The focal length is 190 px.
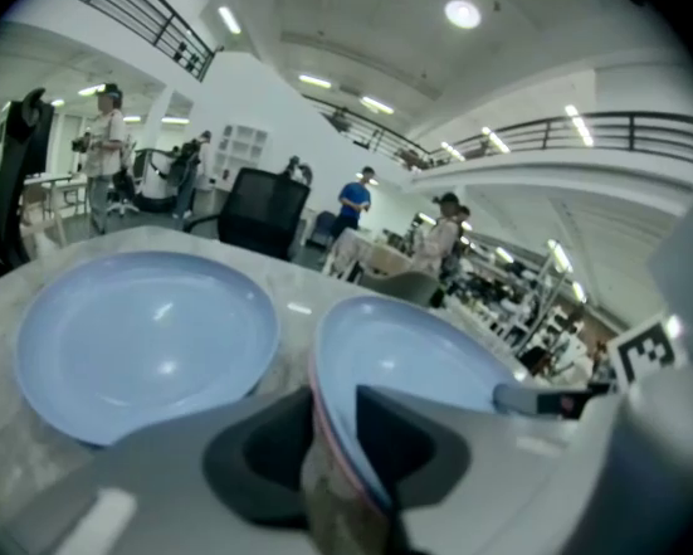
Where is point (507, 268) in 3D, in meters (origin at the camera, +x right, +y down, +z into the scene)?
(2.037, -0.149, 2.037)

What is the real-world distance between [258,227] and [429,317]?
1104 mm

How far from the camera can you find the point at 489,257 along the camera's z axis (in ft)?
8.520

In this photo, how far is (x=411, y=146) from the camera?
213.01 inches

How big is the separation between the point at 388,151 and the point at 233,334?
646.6cm

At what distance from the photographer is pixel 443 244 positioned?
178.5cm

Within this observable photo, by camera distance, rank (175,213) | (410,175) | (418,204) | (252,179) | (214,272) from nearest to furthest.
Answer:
(214,272) → (252,179) → (175,213) → (410,175) → (418,204)

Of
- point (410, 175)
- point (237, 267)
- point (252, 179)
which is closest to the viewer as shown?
point (237, 267)

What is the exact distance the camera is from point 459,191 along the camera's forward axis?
10.600ft

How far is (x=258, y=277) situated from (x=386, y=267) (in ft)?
5.323

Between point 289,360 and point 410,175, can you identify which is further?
point 410,175

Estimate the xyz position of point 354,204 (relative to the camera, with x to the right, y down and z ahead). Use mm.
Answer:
(115, -1051, 2665)

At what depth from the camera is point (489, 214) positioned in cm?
393.2

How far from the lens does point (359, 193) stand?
269.4 centimetres

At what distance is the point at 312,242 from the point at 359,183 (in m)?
1.745

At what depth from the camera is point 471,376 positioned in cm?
20.3

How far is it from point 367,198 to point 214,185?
2.792 metres

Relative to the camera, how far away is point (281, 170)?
336.5 centimetres

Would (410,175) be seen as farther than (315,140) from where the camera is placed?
Yes

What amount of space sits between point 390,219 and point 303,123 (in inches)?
163.66

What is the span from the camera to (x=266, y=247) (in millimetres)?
1082

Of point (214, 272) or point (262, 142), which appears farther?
point (262, 142)

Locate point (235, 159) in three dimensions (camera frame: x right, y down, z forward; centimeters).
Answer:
(-208.9, -235.0, 305.6)
